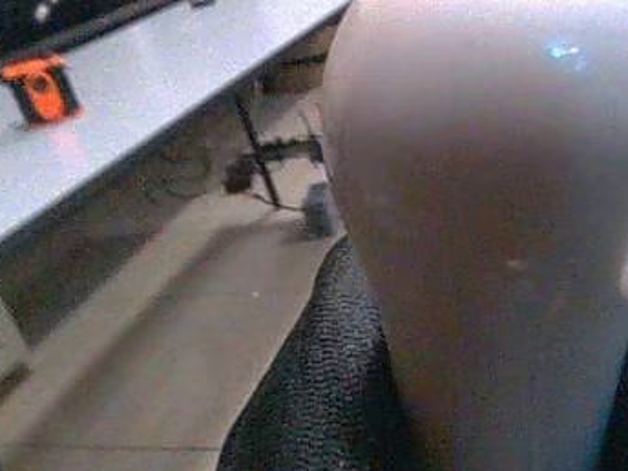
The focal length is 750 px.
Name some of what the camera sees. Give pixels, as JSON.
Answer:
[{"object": "broom handle", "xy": [508, 223]}]

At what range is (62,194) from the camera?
2.347 feet

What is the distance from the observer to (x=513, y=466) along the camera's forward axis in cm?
6.0

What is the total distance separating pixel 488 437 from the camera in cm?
6.0

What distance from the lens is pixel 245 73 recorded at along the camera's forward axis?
0.986 m

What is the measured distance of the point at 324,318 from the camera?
0.071 meters

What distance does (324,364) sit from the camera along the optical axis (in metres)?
0.066

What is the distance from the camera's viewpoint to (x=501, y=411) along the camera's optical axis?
5.8cm

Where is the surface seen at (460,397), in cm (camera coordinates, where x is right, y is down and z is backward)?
(1.2, 1.3, -5.9)

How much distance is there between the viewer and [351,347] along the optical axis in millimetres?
66
